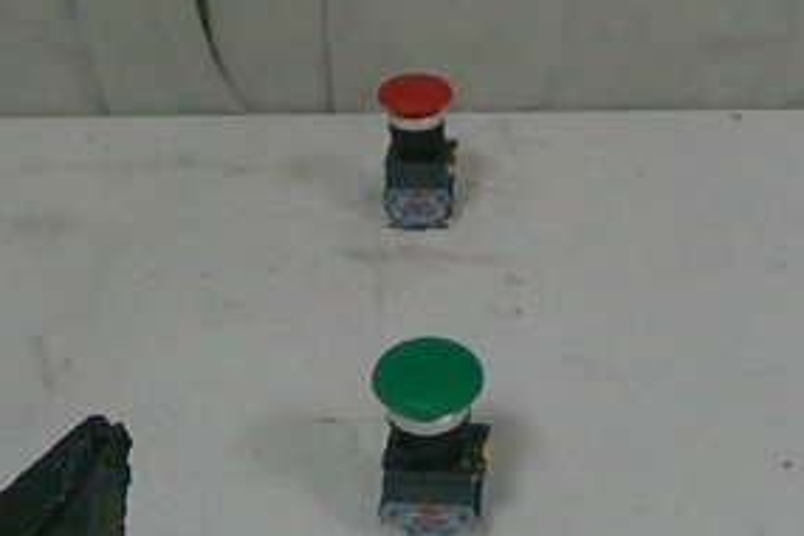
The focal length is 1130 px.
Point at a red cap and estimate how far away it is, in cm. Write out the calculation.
Position in the image: (413, 97)
Edges: (379, 97), (452, 97)
Size in the image = 452 - 379 = 73 px
True size: about 3.7 cm
Depth = focal length * true size / size in the image = 1130 * 3.7 / 73 = 57.3 cm
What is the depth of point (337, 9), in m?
0.65
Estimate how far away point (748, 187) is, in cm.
62.7
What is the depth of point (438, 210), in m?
0.59
